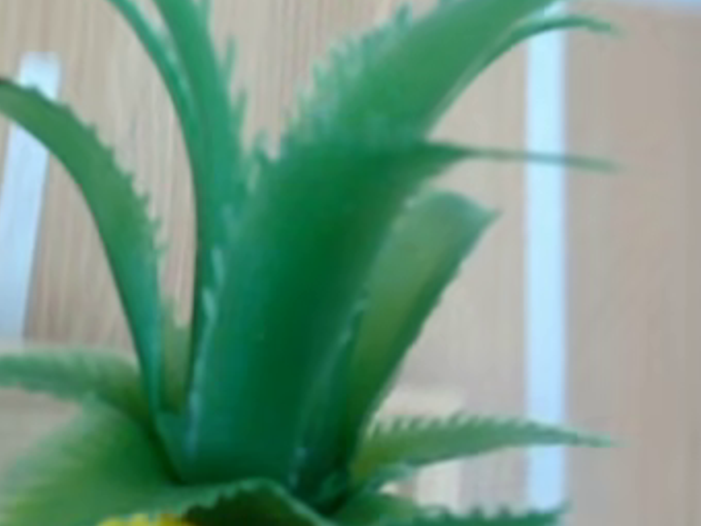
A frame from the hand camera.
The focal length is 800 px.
Query: point <601, 1> vs point <586, 448>, which is further away
Result: point <601, 1>
Query: What is the distance between the camera and point <574, 128> in metres? Just the number.
Result: 0.280
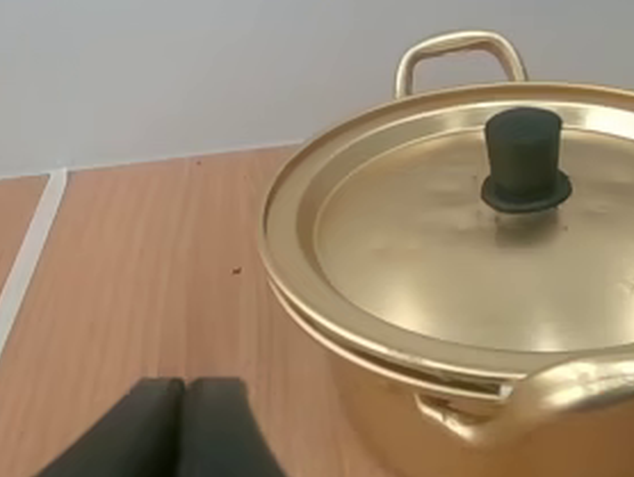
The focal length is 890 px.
Query: point <404, 154> vs the black knob at <525, 158>, which is further away
Result: point <404, 154>
Query: What is the distance between the camera and point <135, 268> in metres? Just the number.
Result: 0.414
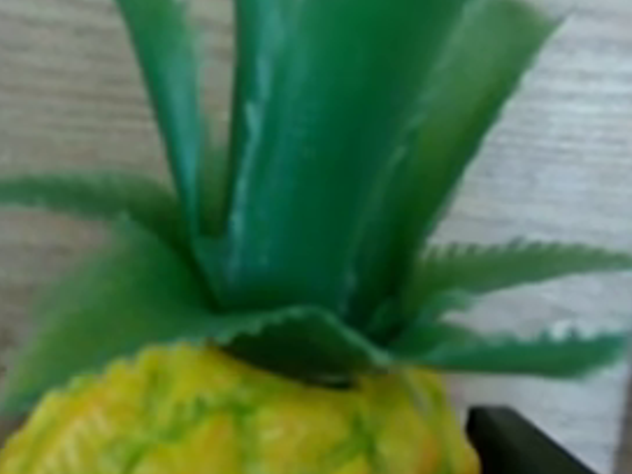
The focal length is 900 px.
Query: point <159, 386> vs point <523, 212>, which is further away
Result: point <523, 212>
Query: What is the distance between the camera and point <482, 182> in metres? Just the number.
Result: 0.133
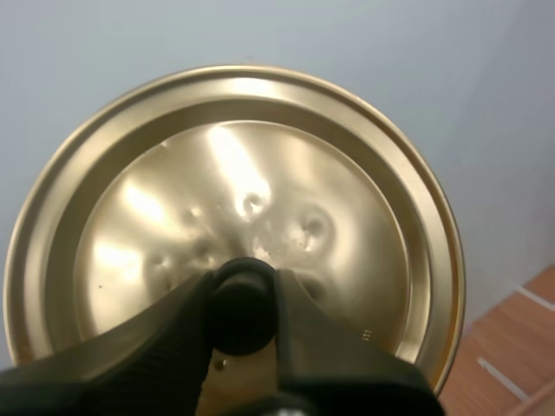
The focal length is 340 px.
Query: point <375, 82> vs point <523, 279>, which is further away
Result: point <523, 279>
Query: What is the distance between the camera and point <479, 83> in metres? Just the number.
Result: 0.448
